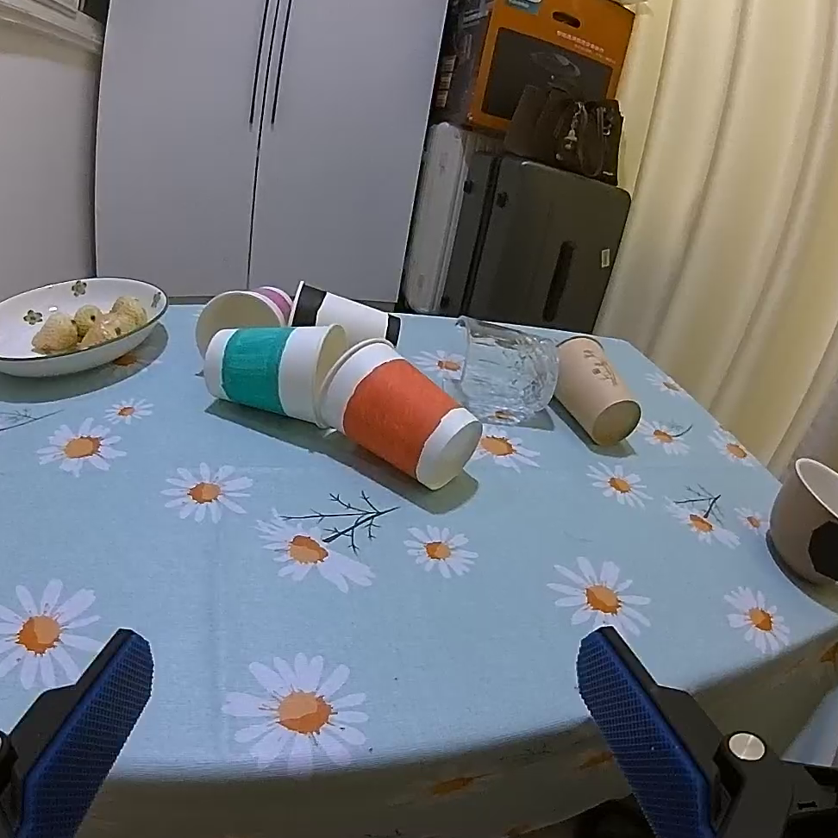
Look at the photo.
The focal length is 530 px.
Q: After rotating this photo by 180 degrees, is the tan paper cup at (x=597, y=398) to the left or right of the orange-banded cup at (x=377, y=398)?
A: left
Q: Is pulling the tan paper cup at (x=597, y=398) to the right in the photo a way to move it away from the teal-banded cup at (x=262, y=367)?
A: yes
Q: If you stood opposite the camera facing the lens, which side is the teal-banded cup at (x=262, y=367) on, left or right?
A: right
